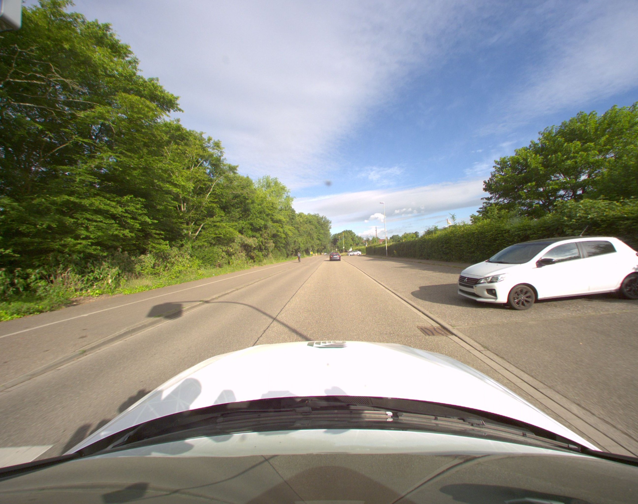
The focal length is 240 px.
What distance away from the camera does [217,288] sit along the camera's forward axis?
11.1 metres

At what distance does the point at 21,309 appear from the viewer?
6703 mm

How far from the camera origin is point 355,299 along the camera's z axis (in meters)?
7.51

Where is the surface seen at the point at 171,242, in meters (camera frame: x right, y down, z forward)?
(-11.13, -0.58, 17.45)

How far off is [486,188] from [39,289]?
98.6ft

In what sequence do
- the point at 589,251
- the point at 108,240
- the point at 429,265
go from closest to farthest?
1. the point at 589,251
2. the point at 108,240
3. the point at 429,265

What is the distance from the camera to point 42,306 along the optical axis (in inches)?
282

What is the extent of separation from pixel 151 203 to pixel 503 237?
19497 mm

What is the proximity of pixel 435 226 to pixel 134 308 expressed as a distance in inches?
878

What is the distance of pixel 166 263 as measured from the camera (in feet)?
51.4

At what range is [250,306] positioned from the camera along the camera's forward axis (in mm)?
6946

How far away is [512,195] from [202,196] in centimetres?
2697

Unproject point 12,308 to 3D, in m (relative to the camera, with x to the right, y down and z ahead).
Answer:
(-8.62, 1.60, 6.63)

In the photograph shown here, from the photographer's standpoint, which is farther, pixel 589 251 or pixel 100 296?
pixel 100 296

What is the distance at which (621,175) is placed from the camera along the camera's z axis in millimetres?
11180

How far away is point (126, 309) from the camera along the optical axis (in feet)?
23.2

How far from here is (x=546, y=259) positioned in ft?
17.3

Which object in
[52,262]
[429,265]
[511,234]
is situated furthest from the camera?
[429,265]

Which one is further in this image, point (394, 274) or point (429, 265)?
point (429, 265)

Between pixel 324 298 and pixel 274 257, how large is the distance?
34.8m

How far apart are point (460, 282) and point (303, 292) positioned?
17.1ft

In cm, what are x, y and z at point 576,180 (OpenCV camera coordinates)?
(1731, -475, 1633)

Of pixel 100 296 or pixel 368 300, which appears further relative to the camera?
pixel 100 296
